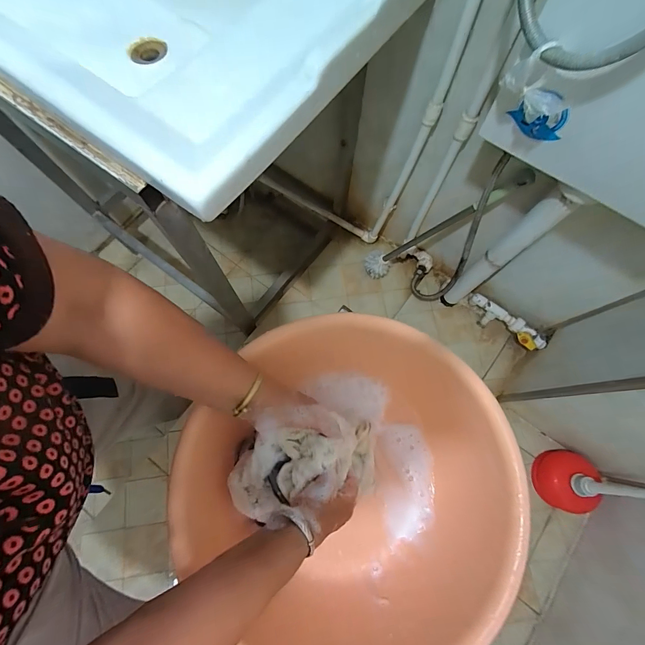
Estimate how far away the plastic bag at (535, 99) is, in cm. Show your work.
Edge pixels: (532, 51), (552, 142)
Real span ~ 10.9 cm
Apparent span = sqrt((552 - 532)**2 + (142 - 51)**2) = 93 px
Focal length ~ 330 px
Depth = focal length * real span / apparent span = 330 * 10.9 / 93 = 38.7 cm
